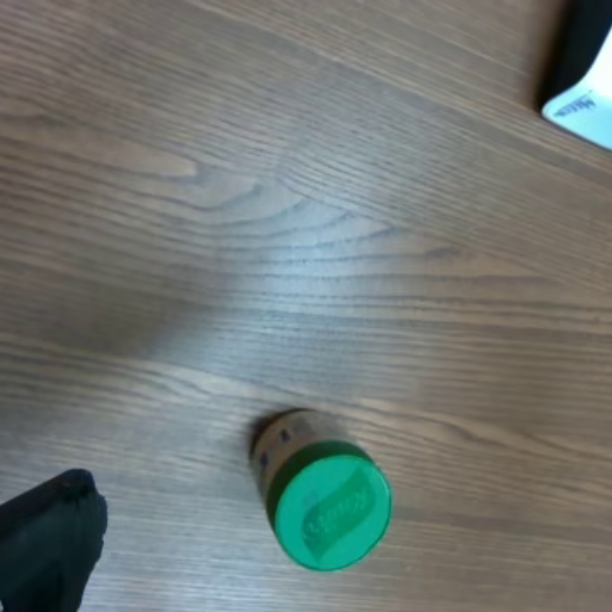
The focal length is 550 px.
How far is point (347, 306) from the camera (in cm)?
37.3
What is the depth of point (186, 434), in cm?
34.6
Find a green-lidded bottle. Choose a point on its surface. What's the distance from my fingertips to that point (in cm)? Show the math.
Where the fingertips would meet: pixel (367, 502), depth ≈ 9.5 cm
Green-lidded bottle: pixel (325, 490), depth ≈ 28.9 cm
Ahead = object depth − fingertip depth = 28.9 − 9.5 = 19.4 cm
Right of the fingertips ≈ -2.4 cm
Down from the fingertips ≈ 6.2 cm
Total distance = √(ahead² + right² + down²) = √(19.4² + (-2.4)² + 6.2²) = 20.5 cm
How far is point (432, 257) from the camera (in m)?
0.39
